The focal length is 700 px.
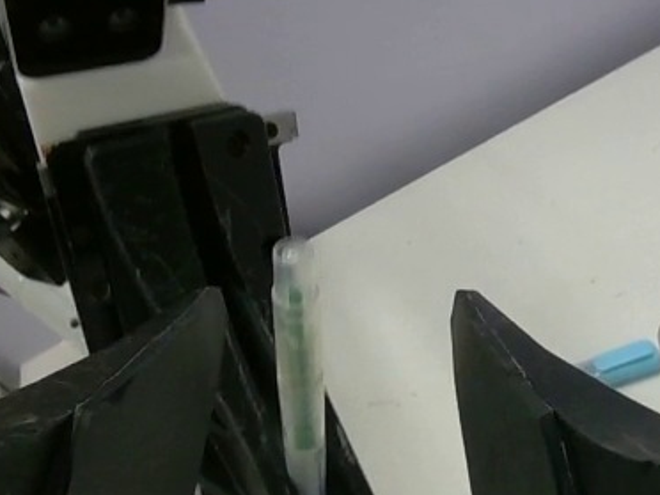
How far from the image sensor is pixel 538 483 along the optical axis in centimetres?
7.5

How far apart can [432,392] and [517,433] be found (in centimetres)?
48.4

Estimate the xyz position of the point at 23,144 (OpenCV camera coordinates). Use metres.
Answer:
(-0.111, -0.038, 0.255)

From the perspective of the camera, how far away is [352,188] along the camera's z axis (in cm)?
83.1

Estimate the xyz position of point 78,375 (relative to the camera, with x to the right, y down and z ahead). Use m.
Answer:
(-0.034, 0.017, 0.098)

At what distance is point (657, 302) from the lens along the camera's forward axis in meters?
0.529

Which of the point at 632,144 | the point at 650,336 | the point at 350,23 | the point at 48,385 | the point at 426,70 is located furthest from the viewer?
the point at 426,70

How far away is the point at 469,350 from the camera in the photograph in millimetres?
122

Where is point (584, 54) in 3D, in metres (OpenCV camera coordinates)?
(0.314, -0.238, 0.833)

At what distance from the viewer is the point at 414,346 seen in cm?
60.2

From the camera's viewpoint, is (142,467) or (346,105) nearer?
(142,467)

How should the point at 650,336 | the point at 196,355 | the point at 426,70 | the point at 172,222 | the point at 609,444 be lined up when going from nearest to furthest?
the point at 609,444 < the point at 196,355 < the point at 172,222 < the point at 650,336 < the point at 426,70

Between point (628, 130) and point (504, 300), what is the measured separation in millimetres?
251

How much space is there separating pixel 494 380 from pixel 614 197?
58.8 centimetres

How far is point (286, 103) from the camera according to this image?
0.755 meters

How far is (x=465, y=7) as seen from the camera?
759mm

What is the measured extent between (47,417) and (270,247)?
0.125 m

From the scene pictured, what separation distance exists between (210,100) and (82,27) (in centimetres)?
4.6

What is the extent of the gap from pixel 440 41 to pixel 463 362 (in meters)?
0.697

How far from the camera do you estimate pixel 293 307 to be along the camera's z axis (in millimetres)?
145

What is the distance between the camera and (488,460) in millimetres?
105

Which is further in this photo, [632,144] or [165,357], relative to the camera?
[632,144]

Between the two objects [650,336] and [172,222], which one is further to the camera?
[650,336]
